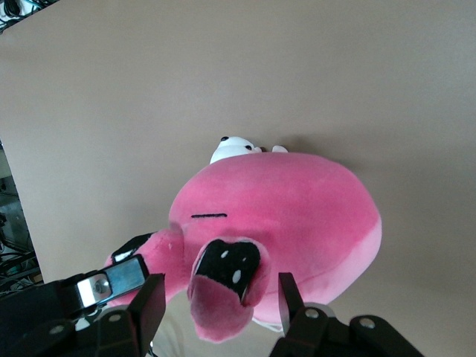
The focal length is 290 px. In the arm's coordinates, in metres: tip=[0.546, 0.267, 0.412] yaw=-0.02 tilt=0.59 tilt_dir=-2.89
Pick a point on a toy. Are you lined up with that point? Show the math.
Toy: pixel (282, 201)
Spot straight below the gripper: (220, 284)
Offset right in the picture ≈ 0.002 m
Offset up in the picture ≈ 0.026 m
Picture right, in the arm's axes = (cos(yaw), sin(yaw)) = (cos(-0.02), sin(-0.02)) = (1.000, -0.020)
Picture up, in the arm's axes = (-sin(yaw), cos(yaw)) = (0.020, 1.000)
Move = offset right * picture right + offset up * picture up = 0.002 * (1.000, -0.020) + 0.026 * (0.020, 1.000) = (0.003, 0.026) m
New position = tip + move = (0.546, 0.267) + (0.003, 0.026) = (0.549, 0.293) m
Distance to move = sqrt(0.003^2 + 0.026^2) = 0.026 m
Lined up (within 0.02 m)? 0.026 >= 0.02, so no
